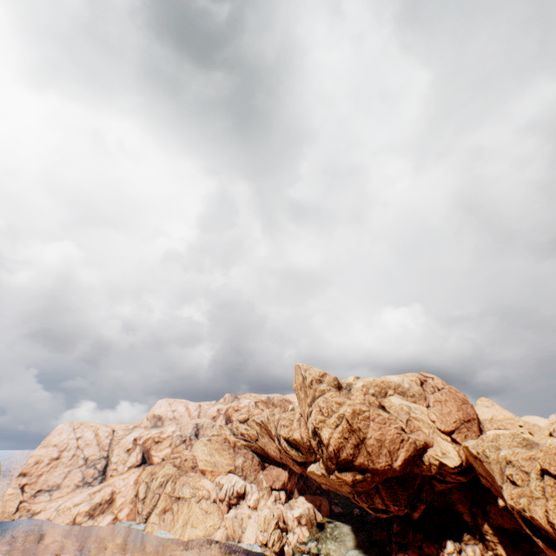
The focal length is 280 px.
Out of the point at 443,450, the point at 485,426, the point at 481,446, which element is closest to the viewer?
the point at 481,446

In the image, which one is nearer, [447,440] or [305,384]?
[447,440]

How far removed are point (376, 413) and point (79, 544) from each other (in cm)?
8171

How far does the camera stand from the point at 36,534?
247 feet

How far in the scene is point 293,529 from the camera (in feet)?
247

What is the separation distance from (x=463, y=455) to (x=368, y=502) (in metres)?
23.8

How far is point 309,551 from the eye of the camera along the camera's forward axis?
70.0 meters

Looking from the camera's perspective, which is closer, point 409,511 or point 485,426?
point 409,511

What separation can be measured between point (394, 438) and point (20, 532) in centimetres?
10402

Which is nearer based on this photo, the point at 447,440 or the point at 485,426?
the point at 447,440

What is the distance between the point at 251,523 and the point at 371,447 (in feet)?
150

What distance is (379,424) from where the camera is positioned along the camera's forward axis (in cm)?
6150

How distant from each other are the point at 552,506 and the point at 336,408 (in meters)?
36.4

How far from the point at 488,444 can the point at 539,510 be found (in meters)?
14.8

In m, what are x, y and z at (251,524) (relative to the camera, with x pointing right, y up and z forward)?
(-7.32, -68.05, 76.81)

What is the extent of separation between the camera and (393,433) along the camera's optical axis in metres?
59.9

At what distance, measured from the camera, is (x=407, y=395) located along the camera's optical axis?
75.2 metres

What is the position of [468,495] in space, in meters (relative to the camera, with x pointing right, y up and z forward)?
(46.43, -52.99, 67.69)

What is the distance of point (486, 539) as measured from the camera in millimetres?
62812

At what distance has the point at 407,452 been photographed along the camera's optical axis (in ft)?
190

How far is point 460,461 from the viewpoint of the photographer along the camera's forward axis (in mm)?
60469

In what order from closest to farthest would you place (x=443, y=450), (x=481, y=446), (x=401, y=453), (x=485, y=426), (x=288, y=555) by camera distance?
1. (x=481, y=446)
2. (x=401, y=453)
3. (x=443, y=450)
4. (x=288, y=555)
5. (x=485, y=426)

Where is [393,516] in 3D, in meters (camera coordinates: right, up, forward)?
(31.65, -65.57, 76.44)
